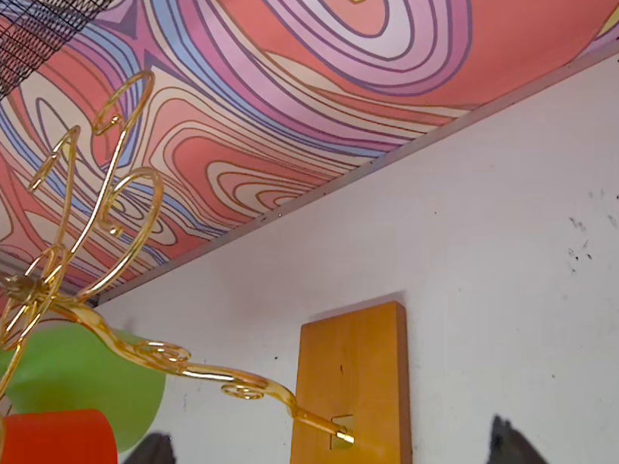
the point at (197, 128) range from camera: 64.9 centimeters
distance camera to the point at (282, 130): 64.2 centimeters
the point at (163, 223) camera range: 81.1 centimeters
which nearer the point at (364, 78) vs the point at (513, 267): The point at (513, 267)
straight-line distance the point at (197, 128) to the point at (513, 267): 40.8 centimeters
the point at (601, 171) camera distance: 44.3 centimeters
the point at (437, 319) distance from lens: 49.1 centimeters
